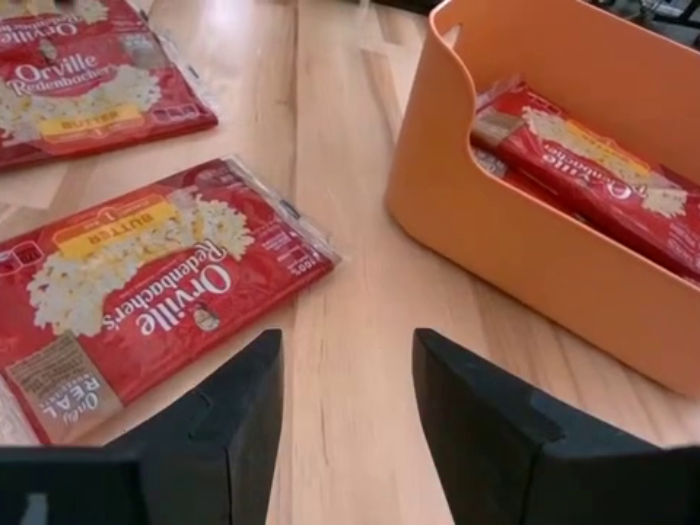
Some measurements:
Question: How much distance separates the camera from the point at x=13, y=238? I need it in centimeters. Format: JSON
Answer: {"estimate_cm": 21.6}

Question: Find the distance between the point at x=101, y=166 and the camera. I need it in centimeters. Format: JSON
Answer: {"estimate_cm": 26.9}

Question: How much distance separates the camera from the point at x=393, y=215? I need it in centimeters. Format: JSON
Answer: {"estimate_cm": 31.1}

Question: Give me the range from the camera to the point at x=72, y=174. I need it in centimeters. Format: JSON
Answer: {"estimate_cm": 26.0}

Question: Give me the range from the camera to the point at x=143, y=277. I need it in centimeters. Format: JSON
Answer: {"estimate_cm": 22.5}

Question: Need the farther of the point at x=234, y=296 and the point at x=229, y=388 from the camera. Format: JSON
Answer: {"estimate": "point at x=234, y=296"}

